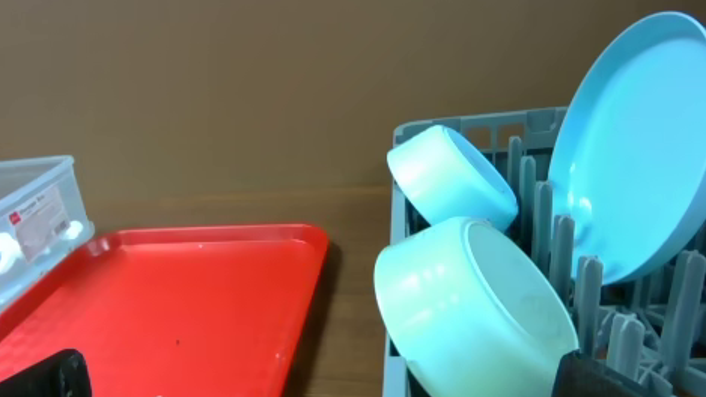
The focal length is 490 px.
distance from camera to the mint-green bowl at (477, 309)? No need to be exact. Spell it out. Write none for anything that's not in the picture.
Two hundred twenty millimetres.
